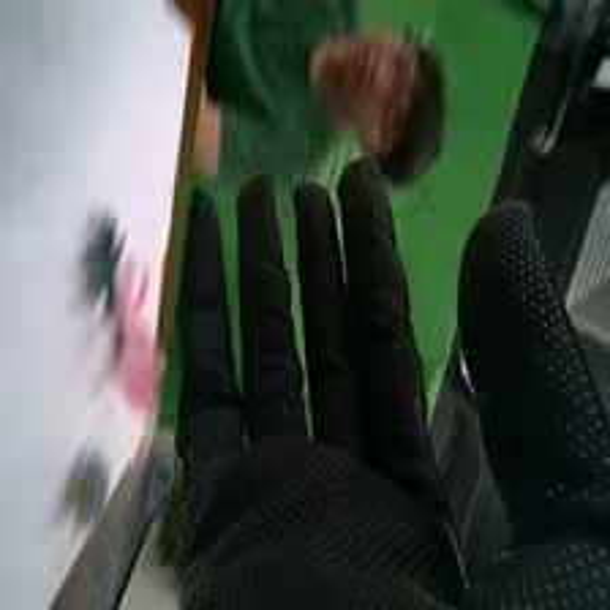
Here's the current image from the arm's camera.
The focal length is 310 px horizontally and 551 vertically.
### Determine the distance from the pink flower seen at (140, 366) to the point at (578, 113). Measure in metres.
About 2.821 m apart.

### How far is the point at (578, 113) from me, looking through this camera, in metres?
Maybe 2.099 m.

### Find the distance between the point at (102, 110) and the point at (4, 385). Measure in metres.
Somewhere around 0.111 m.

### Estimate the distance between the camera and the pink flower seen at (140, 366). Measure in metres.
0.279 m from the camera.

### What's the distance from my viewpoint to the point at (496, 510), in metres?
2.239 m from the camera.

